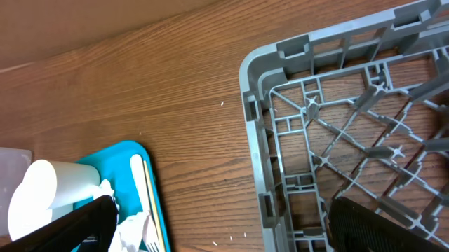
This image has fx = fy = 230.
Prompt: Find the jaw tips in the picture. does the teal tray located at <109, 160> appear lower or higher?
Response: higher

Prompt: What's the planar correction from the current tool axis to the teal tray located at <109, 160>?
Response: 200mm to the left, 151mm down

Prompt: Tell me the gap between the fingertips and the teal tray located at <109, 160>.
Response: 363mm

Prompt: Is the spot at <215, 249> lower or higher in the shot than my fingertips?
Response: lower

